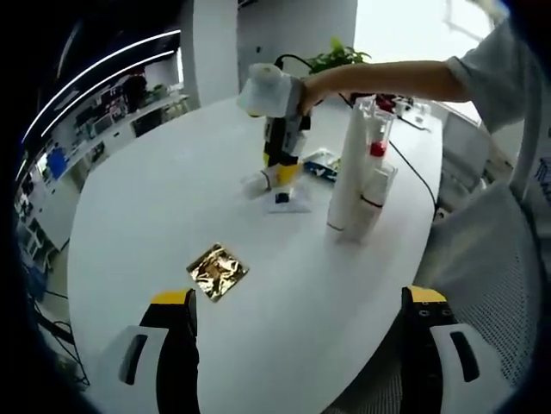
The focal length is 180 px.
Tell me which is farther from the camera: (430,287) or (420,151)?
(420,151)

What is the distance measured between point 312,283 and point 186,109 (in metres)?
3.142

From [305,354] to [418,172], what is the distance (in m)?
0.467

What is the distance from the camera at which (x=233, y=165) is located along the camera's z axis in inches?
14.99

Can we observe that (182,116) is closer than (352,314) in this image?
No

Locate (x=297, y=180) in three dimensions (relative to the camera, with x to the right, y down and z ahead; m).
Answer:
(0.008, -0.060, 0.342)

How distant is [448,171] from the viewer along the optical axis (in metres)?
1.026

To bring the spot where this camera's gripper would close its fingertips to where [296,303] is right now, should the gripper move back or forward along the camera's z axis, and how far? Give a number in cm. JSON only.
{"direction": "forward", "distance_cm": 6.7}

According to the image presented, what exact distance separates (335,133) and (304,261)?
43.4 centimetres

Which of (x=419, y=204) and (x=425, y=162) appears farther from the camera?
(x=425, y=162)

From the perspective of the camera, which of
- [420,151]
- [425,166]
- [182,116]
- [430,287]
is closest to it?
[430,287]

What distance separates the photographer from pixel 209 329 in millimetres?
161

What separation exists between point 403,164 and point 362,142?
1.199 ft

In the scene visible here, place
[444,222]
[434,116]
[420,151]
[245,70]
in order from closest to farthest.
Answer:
[444,222] → [420,151] → [434,116] → [245,70]

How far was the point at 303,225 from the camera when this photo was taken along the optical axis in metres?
0.269

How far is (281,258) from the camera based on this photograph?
0.760 ft

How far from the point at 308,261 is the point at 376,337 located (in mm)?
131

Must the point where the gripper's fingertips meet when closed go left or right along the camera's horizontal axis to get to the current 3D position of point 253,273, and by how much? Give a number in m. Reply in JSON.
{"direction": "left", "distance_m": 0.047}

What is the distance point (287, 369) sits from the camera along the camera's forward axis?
5.40 inches

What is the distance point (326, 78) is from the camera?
0.660 feet

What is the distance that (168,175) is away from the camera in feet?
1.197

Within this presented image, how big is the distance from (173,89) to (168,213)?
4.071 meters

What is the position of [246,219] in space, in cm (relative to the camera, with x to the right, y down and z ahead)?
(-7.2, 1.1, 27.5)

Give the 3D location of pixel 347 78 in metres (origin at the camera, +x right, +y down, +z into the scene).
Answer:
(0.075, -0.185, 0.194)

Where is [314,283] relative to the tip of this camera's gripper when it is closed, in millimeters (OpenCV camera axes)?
(28, 35, 84)

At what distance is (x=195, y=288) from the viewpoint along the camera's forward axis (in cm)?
19.5

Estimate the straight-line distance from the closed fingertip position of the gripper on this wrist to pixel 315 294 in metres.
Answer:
0.092
